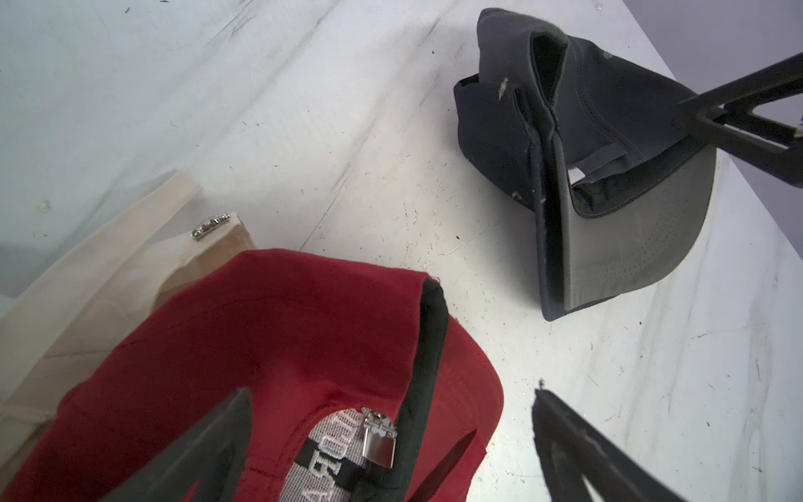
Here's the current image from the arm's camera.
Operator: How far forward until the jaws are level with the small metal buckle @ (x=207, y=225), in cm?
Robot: About 8 centimeters.
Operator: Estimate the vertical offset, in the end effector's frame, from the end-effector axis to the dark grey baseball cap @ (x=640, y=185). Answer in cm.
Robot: Up 3 centimeters.
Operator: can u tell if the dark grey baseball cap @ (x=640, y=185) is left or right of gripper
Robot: Right.
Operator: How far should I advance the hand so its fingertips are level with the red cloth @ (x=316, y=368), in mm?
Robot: About 44 millimeters.
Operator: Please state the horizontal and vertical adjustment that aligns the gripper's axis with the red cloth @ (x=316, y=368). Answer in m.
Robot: Left 0.04 meters and down 0.03 meters.
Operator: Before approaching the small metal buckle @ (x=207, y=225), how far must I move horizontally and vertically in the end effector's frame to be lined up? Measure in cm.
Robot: Left 11 centimeters and up 3 centimeters.
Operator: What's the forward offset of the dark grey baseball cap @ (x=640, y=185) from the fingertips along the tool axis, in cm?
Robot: About 15 centimeters.
